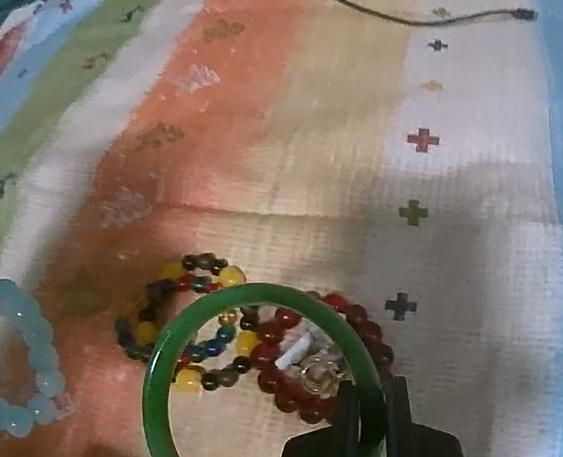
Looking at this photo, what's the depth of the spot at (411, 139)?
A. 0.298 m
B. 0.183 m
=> A
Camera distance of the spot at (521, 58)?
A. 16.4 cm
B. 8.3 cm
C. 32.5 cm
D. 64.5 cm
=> C
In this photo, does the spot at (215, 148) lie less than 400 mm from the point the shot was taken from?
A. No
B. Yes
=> B
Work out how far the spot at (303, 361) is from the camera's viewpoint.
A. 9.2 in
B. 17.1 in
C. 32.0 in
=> A
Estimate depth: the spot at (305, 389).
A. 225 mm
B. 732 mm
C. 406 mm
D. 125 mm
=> A
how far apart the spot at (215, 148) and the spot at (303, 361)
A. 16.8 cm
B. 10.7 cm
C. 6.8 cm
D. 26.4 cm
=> A
